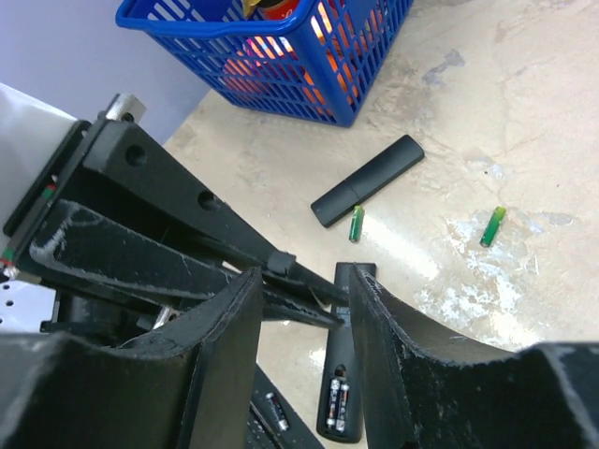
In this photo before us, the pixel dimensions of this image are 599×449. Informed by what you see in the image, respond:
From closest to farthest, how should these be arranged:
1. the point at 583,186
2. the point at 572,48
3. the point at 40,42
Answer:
the point at 583,186, the point at 572,48, the point at 40,42

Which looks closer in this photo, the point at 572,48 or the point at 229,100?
the point at 572,48

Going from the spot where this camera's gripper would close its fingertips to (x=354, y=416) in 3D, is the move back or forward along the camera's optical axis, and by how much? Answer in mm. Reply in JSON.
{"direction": "forward", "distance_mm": 209}

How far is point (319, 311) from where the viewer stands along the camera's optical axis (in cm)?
16.5

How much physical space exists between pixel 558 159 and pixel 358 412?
0.33 metres

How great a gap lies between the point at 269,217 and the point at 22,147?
38.5cm

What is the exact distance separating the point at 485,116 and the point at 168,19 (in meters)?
0.45

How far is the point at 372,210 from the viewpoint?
0.44m

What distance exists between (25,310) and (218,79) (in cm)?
36.7

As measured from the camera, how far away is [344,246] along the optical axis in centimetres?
44.3

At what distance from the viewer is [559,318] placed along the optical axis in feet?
1.09

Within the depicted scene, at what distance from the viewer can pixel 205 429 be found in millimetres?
72

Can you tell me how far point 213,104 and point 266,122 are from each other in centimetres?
12.9

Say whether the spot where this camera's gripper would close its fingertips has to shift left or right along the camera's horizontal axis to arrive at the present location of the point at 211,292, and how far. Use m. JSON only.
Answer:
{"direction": "left", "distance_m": 0.037}

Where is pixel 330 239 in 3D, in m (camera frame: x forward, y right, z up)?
(0.454, 0.029, -0.012)

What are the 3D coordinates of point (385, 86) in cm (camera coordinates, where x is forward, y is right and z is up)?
(50.1, 10.7, 19.7)

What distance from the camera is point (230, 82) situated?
0.51 meters

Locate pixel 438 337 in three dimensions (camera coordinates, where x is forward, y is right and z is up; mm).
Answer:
(78, 28, -23)

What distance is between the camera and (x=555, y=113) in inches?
15.61

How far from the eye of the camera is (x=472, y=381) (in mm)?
45

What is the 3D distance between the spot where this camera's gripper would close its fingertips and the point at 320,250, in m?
0.31

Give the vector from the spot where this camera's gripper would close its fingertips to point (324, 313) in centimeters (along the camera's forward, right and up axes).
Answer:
(1.6, 0.9, -1.9)

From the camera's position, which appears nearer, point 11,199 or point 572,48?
point 11,199

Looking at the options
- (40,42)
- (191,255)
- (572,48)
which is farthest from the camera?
(40,42)

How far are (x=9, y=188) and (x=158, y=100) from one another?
1.866 feet

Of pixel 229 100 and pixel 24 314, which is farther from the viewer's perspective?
pixel 229 100

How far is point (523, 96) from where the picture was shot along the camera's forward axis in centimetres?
41.7
